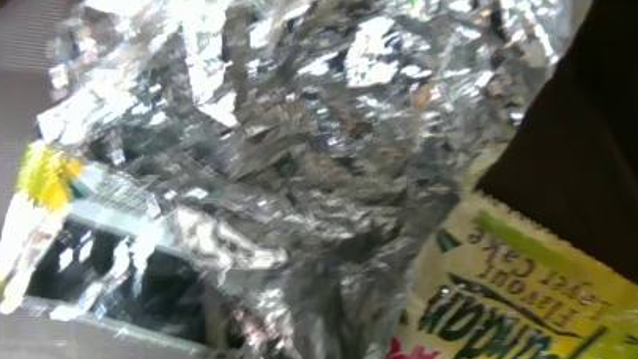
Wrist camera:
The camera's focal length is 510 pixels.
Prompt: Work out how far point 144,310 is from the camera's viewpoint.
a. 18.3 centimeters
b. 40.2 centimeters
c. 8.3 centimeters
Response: c

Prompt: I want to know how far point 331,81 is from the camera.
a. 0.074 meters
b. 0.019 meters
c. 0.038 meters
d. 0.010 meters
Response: a

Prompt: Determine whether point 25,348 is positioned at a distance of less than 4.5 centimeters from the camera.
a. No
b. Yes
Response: a

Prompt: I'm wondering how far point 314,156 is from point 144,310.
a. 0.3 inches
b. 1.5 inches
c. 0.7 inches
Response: b

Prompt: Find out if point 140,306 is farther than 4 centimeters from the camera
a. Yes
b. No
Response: a

